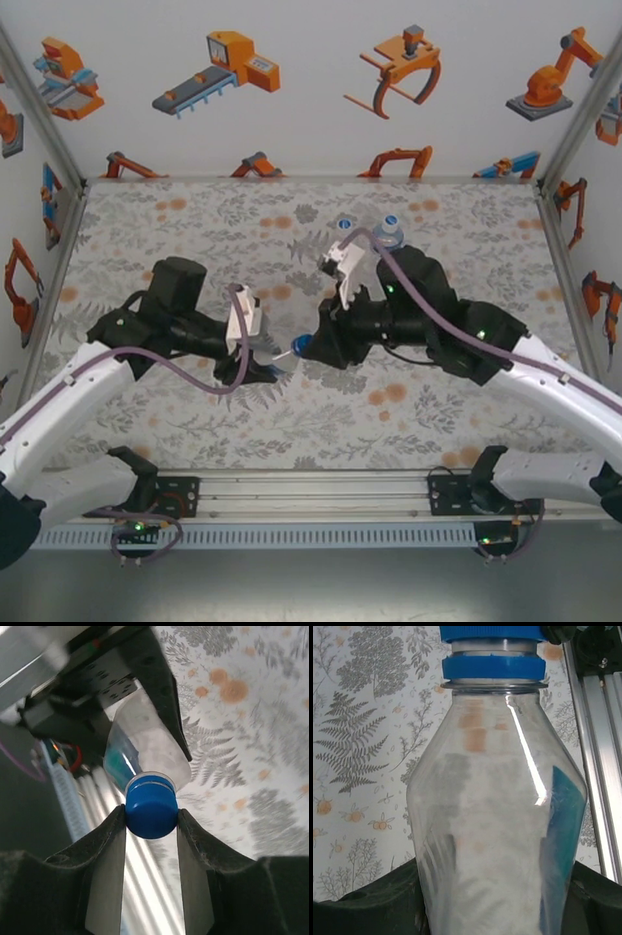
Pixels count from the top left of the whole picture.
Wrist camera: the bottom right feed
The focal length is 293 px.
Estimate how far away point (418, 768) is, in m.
0.083
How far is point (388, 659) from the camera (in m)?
0.428
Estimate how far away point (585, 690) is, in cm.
40.7
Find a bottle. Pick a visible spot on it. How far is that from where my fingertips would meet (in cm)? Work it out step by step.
Where the fingertips would meet: at (497, 842), depth ≈ 14.9 cm
Bottle: at (494, 812), depth ≈ 7.3 cm
Forward = object depth - fingertip depth = 7.3 - 14.9 = -7.6 cm
Right of the fingertips ≈ -0.1 cm
Down from the fingertips ≈ -1.7 cm
Distance = √(forward² + right² + down²) = √((-7.6)² + (-0.1)² + (-1.7)²) = 7.8 cm
